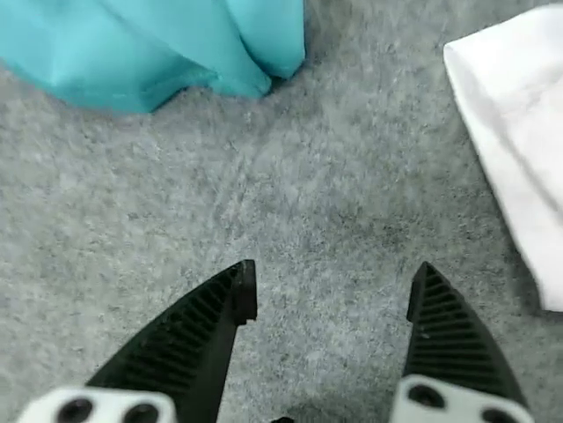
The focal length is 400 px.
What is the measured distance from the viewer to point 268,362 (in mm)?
193

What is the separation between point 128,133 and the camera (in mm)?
183

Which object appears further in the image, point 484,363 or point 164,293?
point 164,293

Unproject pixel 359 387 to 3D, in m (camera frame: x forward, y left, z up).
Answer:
(0.192, -0.042, -0.086)

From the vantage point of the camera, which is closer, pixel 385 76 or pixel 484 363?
pixel 484 363

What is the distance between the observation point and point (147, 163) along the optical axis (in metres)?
0.18

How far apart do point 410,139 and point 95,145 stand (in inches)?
5.58

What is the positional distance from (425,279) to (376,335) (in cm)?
8.0

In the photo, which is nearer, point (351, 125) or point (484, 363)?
point (484, 363)

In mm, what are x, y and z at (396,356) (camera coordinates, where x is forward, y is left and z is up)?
(188, -58, -70)

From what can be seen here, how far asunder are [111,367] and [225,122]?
119 millimetres

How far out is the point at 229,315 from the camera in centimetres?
11.3

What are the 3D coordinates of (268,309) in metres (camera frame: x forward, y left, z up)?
(0.190, 0.001, -0.049)

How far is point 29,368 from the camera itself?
0.20m

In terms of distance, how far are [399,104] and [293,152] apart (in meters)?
0.05

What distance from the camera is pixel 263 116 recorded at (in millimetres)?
177

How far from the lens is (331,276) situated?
7.30 inches

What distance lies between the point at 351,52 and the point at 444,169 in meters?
0.07

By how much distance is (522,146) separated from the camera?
0.17 m

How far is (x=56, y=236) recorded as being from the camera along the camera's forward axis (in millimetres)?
193
